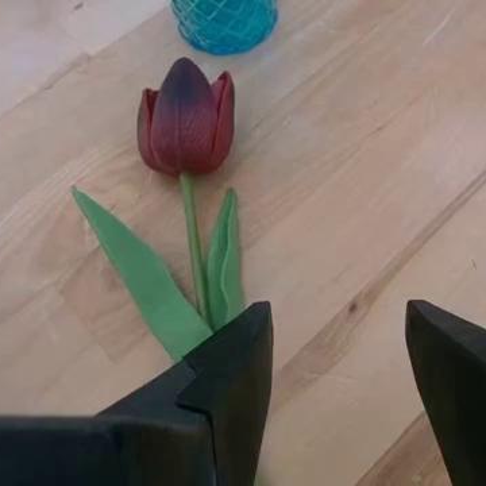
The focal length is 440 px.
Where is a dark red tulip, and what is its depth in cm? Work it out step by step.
Location: (186, 112)
Endpoints: (183, 171), (188, 60)
Apparent size = √((188 − 183)² + (171 − 60)²) = 111 px
True size ≈ 4.5 cm
Depth = focal length × true size / apparent size = 440 × 4.5 / 111 = 17.8 cm
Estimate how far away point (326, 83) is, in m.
0.22
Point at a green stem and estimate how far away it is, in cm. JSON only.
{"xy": [186, 181], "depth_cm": 19.3}
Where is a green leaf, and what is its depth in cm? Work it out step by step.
Location: (180, 330)
Endpoints: (122, 277), (155, 254)
Apparent size = √((155 − 122)² + (277 − 254)²) = 40 px
True size ≈ 1.6 cm
Depth = focal length × true size / apparent size = 440 × 1.6 / 40 = 17.6 cm
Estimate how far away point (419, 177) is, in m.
0.20
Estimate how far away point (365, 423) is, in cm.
16.1
